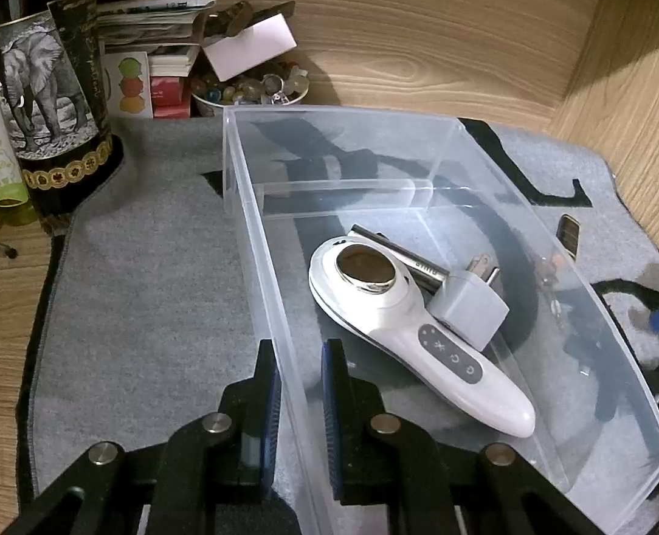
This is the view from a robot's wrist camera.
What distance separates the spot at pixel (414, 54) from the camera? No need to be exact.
37 cm.
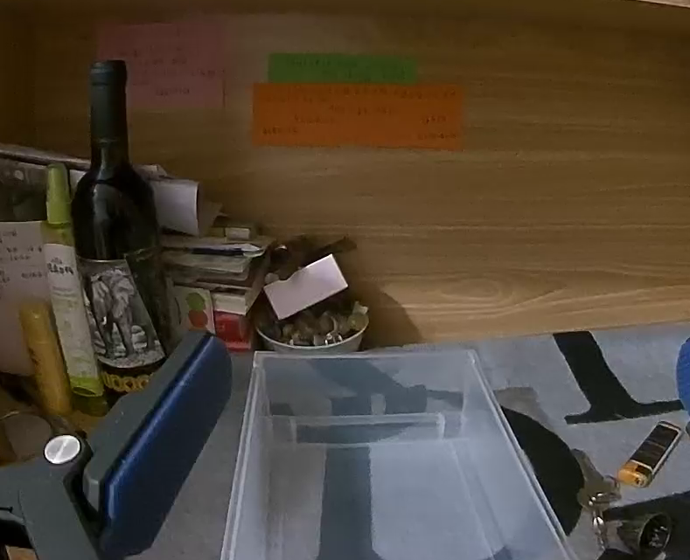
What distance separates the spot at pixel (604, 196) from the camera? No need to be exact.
52 cm.
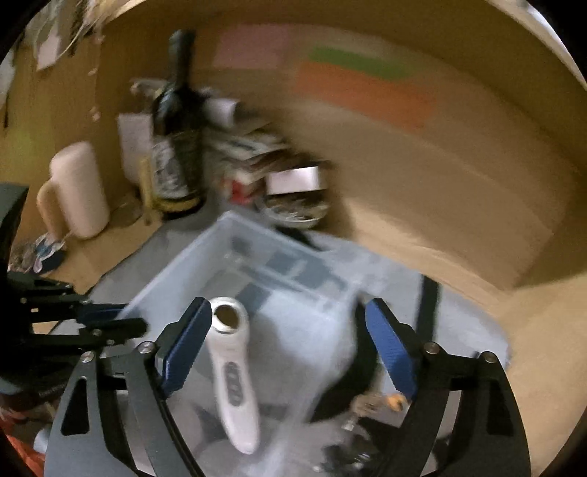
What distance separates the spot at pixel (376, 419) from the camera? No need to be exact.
17 cm.
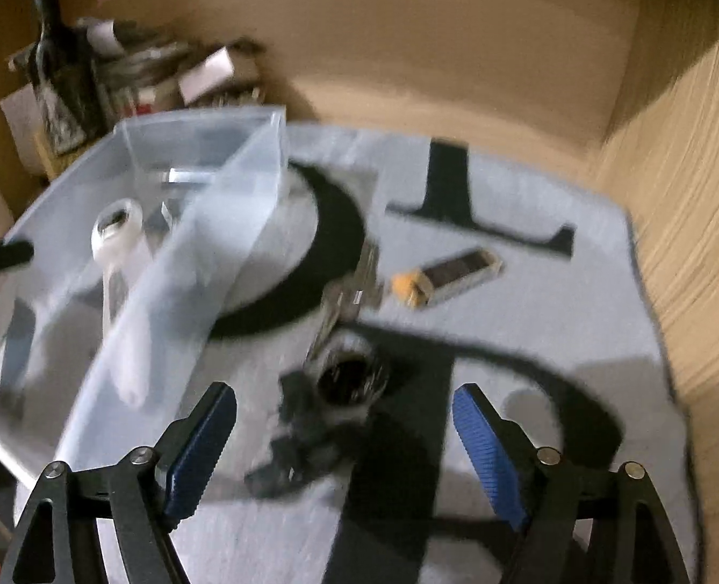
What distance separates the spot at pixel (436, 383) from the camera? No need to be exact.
17 cm.
